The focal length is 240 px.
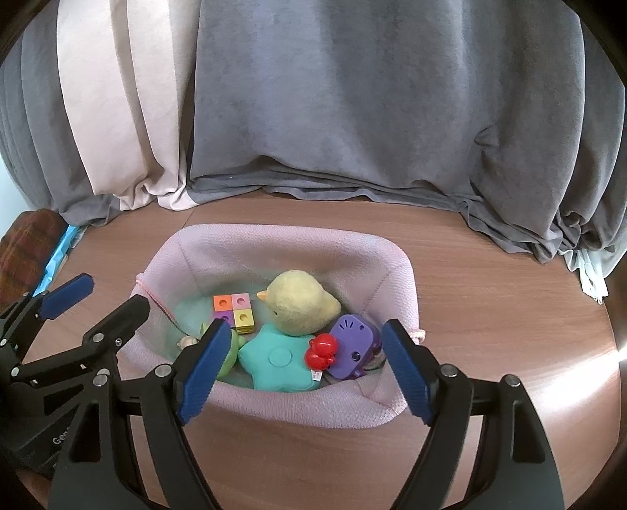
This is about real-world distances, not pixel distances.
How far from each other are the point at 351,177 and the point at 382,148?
8.0cm

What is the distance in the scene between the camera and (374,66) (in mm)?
251

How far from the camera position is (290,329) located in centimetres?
20.1

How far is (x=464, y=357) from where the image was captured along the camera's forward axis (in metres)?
0.22

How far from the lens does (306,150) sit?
36.9 centimetres

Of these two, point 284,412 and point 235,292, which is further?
point 235,292

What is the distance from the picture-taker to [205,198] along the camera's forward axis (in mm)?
439

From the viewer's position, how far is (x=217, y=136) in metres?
0.32

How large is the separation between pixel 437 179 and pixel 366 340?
0.31 m

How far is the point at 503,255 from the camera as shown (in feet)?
1.03

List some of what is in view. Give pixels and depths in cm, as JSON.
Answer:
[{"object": "yellow-green plush chick", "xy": [304, 302], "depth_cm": 17.4}, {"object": "small red duck", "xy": [322, 351], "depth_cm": 18.0}, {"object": "soft pink fabric basket", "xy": [294, 239], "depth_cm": 20.7}, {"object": "teal plush star", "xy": [278, 361], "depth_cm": 19.5}, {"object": "purple toy", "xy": [353, 345], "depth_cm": 18.6}]

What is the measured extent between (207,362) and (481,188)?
18.43 inches

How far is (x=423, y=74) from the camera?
0.699ft

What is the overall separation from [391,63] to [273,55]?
0.16m

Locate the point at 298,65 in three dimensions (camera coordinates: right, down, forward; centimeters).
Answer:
(-1.1, -25.9, 25.5)

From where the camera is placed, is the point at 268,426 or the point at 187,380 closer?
the point at 187,380

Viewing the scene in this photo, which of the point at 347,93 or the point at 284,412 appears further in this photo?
the point at 347,93

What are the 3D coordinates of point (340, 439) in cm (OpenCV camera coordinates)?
(3.2, 18.0, 18.2)
